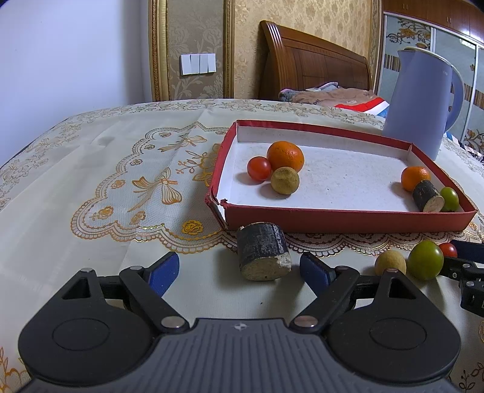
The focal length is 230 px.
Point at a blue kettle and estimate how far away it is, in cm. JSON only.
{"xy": [419, 118], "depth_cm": 32.8}
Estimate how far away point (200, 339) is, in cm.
5.3
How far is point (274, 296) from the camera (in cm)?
14.1
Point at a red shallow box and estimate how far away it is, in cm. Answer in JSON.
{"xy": [350, 190], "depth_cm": 24.3}
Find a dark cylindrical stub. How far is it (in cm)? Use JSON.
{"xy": [264, 258], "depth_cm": 13.4}
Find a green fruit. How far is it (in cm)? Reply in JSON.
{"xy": [426, 258], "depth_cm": 13.5}
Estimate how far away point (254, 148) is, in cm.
31.5
